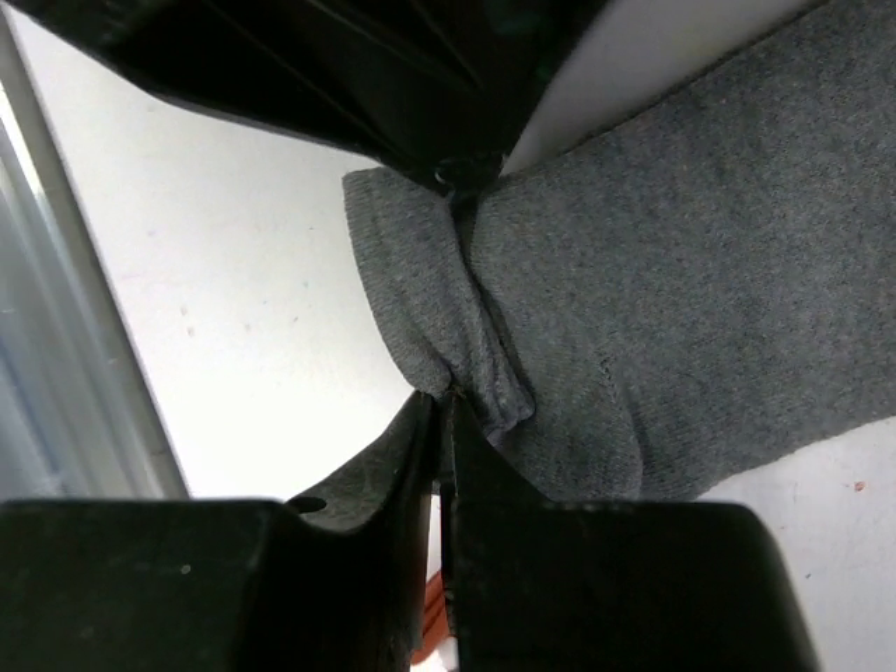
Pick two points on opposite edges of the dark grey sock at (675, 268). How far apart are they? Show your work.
Physical size: about 8.7 cm
Edge pixels: (623, 125), (747, 467)
Apparent size = sqrt((747 - 623)^2 + (467 - 125)^2) = 364 px
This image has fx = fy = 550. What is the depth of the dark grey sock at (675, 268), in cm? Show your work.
Distance from the camera = focal length * physical size / apparent size = 550 * 8.7 / 364 = 13.1 cm
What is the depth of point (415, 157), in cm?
10.5
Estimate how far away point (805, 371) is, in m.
0.123
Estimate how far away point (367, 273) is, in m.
0.138
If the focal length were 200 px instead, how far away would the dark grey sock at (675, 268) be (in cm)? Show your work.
Distance from the camera = focal length * physical size / apparent size = 200 * 8.7 / 364 = 4.8 cm
